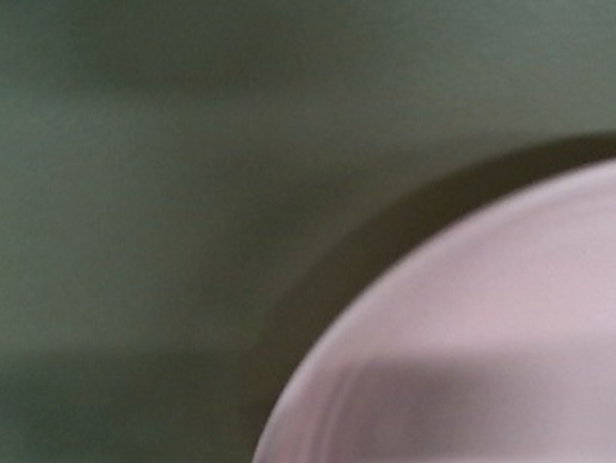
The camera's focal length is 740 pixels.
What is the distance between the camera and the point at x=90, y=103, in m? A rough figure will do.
I'd estimate 0.16 m.
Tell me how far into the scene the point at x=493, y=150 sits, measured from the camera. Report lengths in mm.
About 169 mm from the camera.
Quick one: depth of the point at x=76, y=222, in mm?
170 mm, roughly.
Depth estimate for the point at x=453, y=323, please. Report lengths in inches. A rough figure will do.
Looks like 7 in.
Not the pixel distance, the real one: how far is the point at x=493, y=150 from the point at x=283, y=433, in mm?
Straight line: 81 mm.
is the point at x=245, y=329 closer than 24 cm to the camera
yes
